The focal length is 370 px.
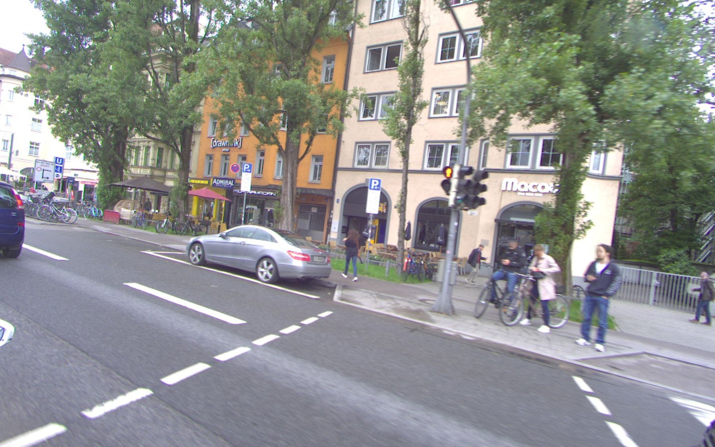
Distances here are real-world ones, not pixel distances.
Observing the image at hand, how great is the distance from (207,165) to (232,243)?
80.5 feet

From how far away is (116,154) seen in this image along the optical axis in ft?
82.2

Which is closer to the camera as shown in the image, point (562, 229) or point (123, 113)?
point (562, 229)

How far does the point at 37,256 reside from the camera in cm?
868

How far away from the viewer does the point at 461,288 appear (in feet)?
42.9

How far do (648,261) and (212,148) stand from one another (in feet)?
163

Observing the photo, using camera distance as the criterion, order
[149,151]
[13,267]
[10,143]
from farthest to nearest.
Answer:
[10,143]
[149,151]
[13,267]

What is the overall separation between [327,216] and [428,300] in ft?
52.0

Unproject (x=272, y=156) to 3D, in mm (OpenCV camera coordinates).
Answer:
(-6060, -5156, 25586)

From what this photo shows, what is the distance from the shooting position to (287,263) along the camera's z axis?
904 centimetres

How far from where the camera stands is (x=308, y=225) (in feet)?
85.0

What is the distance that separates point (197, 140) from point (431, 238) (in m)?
21.9

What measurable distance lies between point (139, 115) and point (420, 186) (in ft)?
49.3

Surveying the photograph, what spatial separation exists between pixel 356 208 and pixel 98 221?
15881 millimetres

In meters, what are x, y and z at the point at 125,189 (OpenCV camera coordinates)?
(-16.32, -2.95, 25.65)

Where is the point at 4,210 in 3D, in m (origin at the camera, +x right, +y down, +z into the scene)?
(-6.94, -0.43, 7.18)

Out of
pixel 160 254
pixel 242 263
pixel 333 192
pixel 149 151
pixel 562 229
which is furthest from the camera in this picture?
pixel 149 151

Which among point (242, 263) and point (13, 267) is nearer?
point (13, 267)

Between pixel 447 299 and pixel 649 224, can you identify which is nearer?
pixel 447 299

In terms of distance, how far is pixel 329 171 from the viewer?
24724 millimetres

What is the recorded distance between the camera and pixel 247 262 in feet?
31.7

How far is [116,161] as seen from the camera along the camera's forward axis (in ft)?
82.2

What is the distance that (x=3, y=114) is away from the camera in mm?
58094
